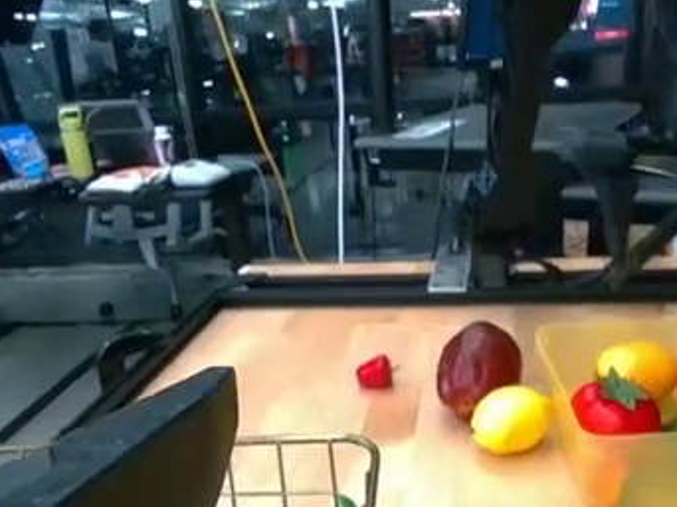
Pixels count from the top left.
If the camera image is displayed rotated a half-turn, which side, left or right, would the lemon at (511, 418) be on relative to the tomato at (616, 412)?
right
Reading the objects left to right like words in a sentence, does the tomato at (616, 412) come after or before the lemon at (511, 418)?
after
